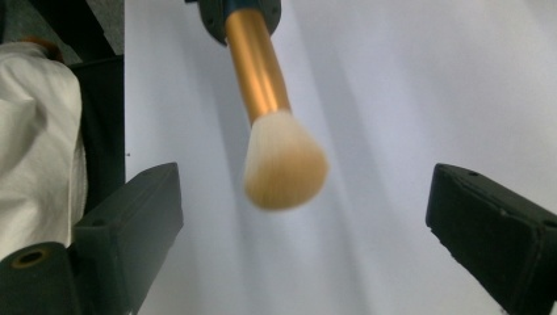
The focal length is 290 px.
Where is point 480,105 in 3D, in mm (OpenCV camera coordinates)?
(133, -34, 186)

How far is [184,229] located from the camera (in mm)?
174

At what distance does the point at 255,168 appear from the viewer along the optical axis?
0.097 meters

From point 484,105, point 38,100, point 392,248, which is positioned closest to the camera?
point 392,248

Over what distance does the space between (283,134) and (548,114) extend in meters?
0.193

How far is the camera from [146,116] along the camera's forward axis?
195 mm

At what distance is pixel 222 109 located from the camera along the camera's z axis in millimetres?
194

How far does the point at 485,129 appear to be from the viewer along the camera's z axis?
0.182 m

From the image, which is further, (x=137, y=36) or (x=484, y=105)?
(x=137, y=36)

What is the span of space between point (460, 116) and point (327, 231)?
4.53 inches

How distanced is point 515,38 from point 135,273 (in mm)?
263

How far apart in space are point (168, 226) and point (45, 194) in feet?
0.681

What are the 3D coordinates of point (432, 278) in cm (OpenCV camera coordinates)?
(8.8, 6.9, 16.0)

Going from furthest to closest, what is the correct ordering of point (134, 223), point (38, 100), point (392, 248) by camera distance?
point (38, 100) > point (392, 248) > point (134, 223)

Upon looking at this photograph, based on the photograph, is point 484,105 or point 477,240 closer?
point 477,240

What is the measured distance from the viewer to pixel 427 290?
158mm

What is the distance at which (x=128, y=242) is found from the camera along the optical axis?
6.4 cm

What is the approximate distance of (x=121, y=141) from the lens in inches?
11.45

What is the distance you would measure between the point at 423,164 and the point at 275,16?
0.125m

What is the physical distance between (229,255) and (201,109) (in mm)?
97

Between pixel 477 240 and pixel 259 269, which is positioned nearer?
pixel 477 240

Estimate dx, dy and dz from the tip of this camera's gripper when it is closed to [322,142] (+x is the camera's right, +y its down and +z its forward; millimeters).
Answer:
(20, -16, 72)

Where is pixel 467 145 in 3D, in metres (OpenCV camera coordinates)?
(0.120, -0.007, 0.179)

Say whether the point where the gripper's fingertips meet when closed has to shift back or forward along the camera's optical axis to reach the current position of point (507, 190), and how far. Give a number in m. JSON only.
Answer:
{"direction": "back", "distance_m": 0.037}

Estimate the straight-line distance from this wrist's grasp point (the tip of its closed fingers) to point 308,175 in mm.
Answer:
16

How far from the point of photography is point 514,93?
0.615 ft

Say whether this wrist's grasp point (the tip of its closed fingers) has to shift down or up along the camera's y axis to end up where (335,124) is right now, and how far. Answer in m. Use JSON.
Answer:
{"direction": "up", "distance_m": 0.028}
